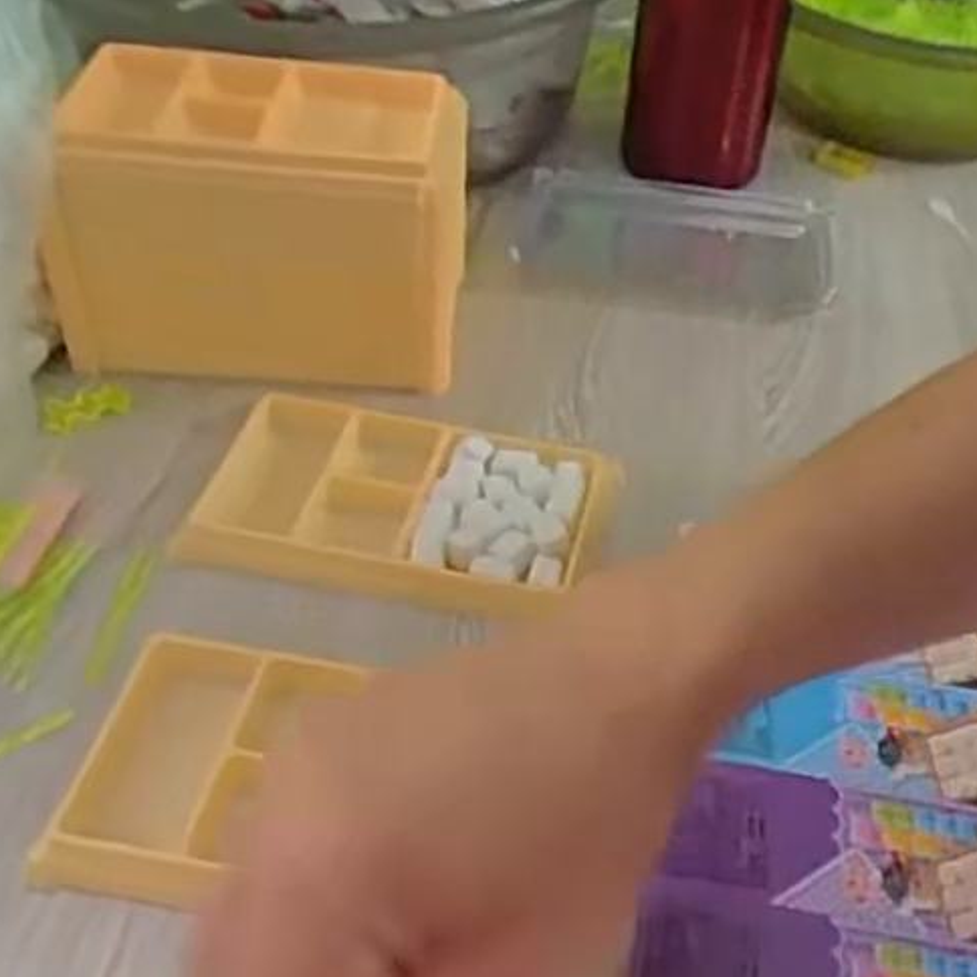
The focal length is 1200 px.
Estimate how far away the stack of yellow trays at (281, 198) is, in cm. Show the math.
Edges: (42, 225), (465, 222)
Physical size ≈ 15.7 cm
Size in the image = √((465 - 42)² + (225 - 222)²) = 423 px
Depth = focal length × physical size / size in the image = 1200 × 15.7 / 423 = 44.5 cm
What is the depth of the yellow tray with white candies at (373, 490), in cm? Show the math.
Edges: (214, 472), (602, 545)
Physical size ≈ 13.5 cm
Size in the image = √((602 - 214)² + (545 - 472)²) = 395 px
Depth = focal length × physical size / size in the image = 1200 × 13.5 / 395 = 41.0 cm
